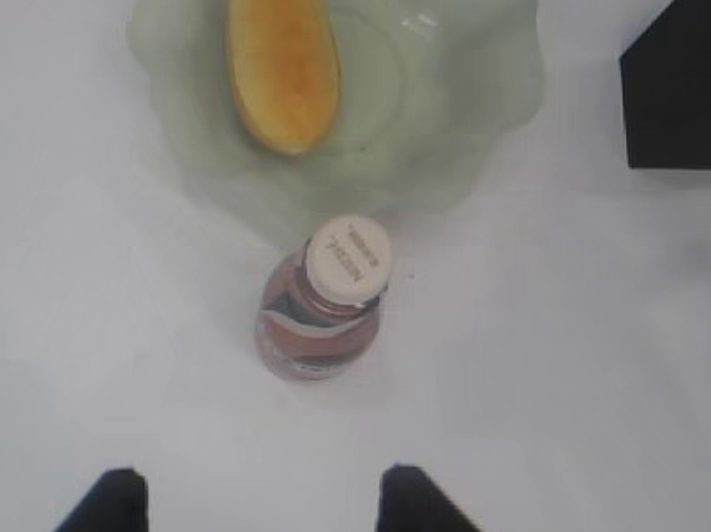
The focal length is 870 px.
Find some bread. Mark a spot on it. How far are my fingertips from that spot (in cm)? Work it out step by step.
Where the fingertips would meet: at (262, 530), depth ≈ 12.0 cm
Bread: at (277, 27), depth ≈ 44.5 cm
Ahead = object depth - fingertip depth = 44.5 - 12.0 = 32.5 cm
Right of the fingertips ≈ 1.4 cm
Down from the fingertips ≈ -17.2 cm
Distance = sqrt(ahead^2 + right^2 + down^2) = sqrt(32.5^2 + 1.4^2 + (-17.2)^2) = 36.8 cm
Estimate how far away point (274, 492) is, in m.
0.457
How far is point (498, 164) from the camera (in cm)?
50.2
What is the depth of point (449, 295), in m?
0.484
